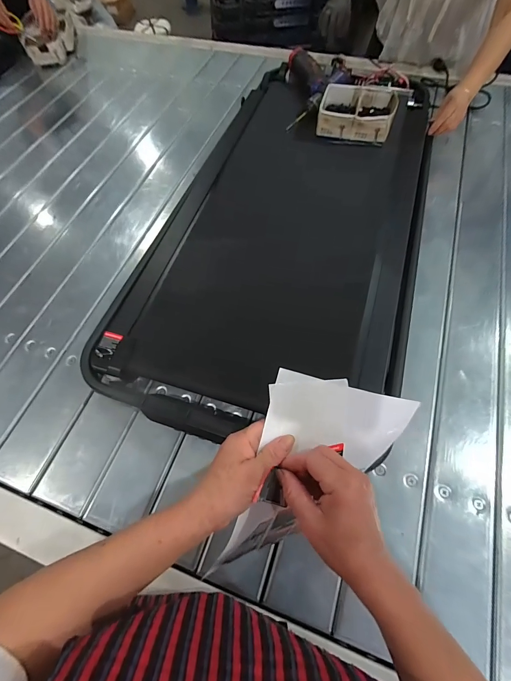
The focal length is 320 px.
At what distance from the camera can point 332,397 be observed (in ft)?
1.068

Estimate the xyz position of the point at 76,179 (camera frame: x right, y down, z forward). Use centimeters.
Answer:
(-53.4, -48.1, 96.5)

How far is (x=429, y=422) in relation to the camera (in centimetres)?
55.6

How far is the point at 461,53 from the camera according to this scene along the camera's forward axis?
3.634 ft

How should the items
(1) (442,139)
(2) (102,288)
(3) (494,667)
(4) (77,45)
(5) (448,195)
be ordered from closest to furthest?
(3) (494,667) → (2) (102,288) → (5) (448,195) → (1) (442,139) → (4) (77,45)

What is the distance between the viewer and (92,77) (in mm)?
1241

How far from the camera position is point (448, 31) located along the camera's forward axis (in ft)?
3.534

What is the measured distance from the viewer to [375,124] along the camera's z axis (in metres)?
0.772

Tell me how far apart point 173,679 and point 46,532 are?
432mm

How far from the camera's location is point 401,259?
0.666 meters

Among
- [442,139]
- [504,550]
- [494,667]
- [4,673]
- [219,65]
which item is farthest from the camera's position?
[219,65]

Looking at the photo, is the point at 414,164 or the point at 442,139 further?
the point at 442,139

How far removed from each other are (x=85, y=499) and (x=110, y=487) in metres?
0.040

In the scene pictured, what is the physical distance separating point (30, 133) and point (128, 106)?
14.52 inches

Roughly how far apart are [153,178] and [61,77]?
87.7 centimetres

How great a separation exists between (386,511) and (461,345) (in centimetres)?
34.2

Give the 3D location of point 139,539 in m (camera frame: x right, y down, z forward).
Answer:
(-0.094, 0.161, 0.262)

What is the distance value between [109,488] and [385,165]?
910 millimetres

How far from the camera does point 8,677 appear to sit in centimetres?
20.9

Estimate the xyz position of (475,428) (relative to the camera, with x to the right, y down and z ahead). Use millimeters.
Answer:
(384, 154, 565)

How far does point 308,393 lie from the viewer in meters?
0.325

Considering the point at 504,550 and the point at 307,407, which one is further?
the point at 504,550

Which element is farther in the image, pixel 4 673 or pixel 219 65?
pixel 219 65
